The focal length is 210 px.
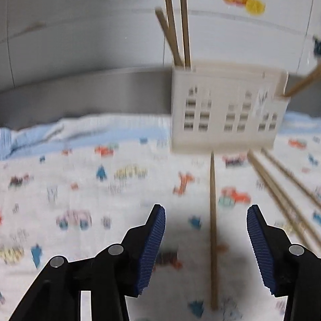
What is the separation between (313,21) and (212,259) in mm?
540

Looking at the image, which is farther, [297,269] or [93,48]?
[93,48]

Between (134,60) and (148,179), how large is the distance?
0.228m

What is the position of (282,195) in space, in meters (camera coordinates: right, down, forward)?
(0.174, 0.053, 0.259)

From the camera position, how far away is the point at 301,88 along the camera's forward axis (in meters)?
0.256

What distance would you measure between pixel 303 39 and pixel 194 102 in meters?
0.353

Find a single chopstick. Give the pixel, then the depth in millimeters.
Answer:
(212, 225), 236 millimeters

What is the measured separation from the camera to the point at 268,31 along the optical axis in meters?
0.336

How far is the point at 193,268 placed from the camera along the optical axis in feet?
0.645

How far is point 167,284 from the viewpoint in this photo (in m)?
0.185

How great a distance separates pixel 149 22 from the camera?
31.9 centimetres

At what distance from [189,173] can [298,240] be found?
0.599 ft

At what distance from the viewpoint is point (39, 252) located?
0.207 metres

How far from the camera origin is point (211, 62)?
11.73 inches

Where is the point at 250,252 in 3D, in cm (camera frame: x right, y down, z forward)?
(9.8, 10.7, 20.3)

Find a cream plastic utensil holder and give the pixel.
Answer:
[227, 111]

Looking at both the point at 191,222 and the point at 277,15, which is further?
the point at 277,15

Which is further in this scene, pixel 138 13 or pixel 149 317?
pixel 138 13

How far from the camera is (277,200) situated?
0.834 feet
